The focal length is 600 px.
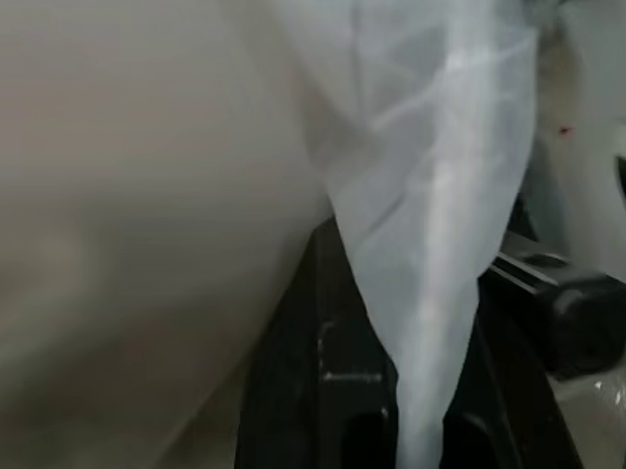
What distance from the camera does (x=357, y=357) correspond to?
0.059 meters

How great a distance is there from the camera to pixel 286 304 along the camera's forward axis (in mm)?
67

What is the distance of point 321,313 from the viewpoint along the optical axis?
0.063 metres

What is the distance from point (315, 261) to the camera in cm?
7.1

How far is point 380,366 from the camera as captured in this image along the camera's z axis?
0.060 meters

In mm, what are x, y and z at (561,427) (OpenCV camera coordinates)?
(24, 19, 59)

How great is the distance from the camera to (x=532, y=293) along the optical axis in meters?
0.069

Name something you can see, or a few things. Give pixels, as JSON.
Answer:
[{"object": "bag", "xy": [415, 134]}]

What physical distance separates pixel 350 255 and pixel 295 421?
0.021m

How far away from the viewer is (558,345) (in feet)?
0.220

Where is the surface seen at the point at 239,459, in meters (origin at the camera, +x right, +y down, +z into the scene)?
(-0.007, 0.021, 0.057)

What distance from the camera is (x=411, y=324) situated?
6.2 cm
